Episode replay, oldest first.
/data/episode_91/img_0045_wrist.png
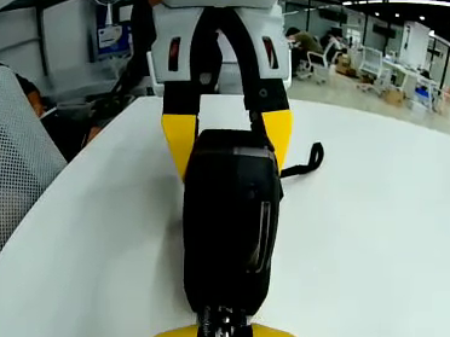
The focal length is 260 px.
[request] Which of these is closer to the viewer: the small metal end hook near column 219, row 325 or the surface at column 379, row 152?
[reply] The small metal end hook near column 219, row 325.
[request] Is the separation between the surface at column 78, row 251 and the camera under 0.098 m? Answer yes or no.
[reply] No.
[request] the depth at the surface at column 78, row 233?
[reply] 0.179 m.
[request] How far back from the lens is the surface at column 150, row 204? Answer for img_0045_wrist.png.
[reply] 0.215 m.
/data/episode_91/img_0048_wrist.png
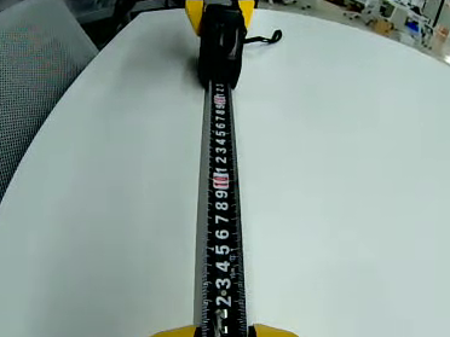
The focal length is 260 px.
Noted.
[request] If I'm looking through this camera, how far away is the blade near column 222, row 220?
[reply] 0.154 m.
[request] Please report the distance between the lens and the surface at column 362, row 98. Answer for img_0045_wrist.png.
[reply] 3.254 m.
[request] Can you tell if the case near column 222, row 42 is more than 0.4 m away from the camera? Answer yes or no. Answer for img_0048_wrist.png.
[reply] No.
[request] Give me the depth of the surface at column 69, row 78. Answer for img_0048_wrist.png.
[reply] 0.318 m.
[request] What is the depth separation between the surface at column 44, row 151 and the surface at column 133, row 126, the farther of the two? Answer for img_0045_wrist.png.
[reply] 0.113 m.
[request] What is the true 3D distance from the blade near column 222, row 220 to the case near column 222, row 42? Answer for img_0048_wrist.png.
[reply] 0.180 m.
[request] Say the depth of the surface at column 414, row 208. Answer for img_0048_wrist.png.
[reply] 0.178 m.
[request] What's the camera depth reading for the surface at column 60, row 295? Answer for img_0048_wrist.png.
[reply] 0.120 m.
